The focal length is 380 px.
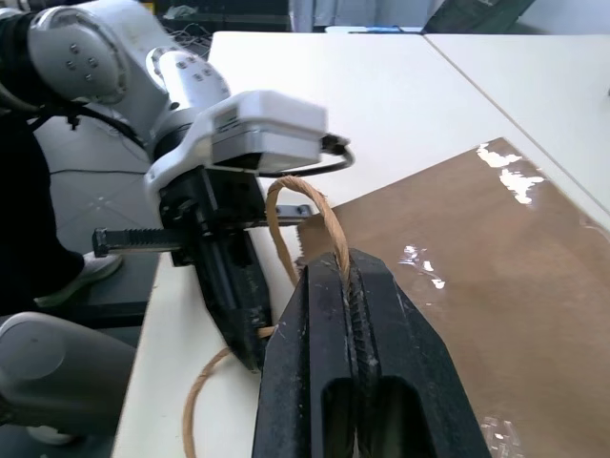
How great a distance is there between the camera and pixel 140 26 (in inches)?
9.27

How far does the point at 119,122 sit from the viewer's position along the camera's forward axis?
0.868 feet

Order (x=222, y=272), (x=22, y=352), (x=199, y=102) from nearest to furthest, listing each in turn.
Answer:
(x=222, y=272)
(x=199, y=102)
(x=22, y=352)

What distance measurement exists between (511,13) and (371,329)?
1098 millimetres

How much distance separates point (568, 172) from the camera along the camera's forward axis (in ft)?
1.248

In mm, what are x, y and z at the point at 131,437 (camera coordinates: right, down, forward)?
(-80, 100, 179)

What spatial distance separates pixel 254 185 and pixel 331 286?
0.141 metres

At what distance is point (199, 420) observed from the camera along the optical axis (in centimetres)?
18.7

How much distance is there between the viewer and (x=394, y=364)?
6.0 cm

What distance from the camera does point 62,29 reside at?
0.218 meters

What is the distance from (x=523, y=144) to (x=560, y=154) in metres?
0.038

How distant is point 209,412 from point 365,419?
15.2 centimetres

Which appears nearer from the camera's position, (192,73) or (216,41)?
(192,73)

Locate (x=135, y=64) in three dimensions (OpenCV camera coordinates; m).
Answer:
(-0.098, -0.099, 0.226)

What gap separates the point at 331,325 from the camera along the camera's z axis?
66mm

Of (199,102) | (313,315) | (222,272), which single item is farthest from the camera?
(199,102)

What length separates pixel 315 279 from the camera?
0.078 meters

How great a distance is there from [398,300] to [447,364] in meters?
0.014

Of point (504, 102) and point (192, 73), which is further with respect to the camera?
point (504, 102)

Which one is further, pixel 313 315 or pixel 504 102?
pixel 504 102

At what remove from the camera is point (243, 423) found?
18.7cm

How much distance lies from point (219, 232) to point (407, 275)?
0.095 m

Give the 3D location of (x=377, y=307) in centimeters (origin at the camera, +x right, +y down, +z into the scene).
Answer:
(1.4, 1.5, 6.9)
